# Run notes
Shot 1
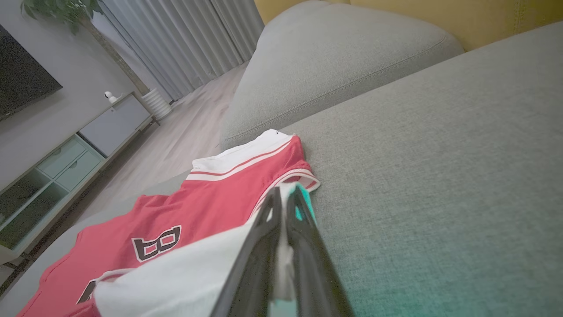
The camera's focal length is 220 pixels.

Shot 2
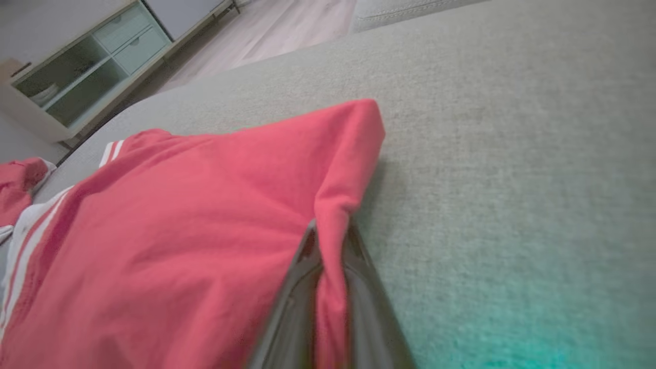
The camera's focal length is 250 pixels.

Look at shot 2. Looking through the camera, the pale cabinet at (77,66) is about 4.8 feet away.
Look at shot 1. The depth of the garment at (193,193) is 0.8 feet.
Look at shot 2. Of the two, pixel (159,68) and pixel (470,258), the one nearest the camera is pixel (470,258).
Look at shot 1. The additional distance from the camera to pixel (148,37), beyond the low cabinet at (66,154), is 4.6 feet.
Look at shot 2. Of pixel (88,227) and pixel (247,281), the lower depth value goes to pixel (247,281).
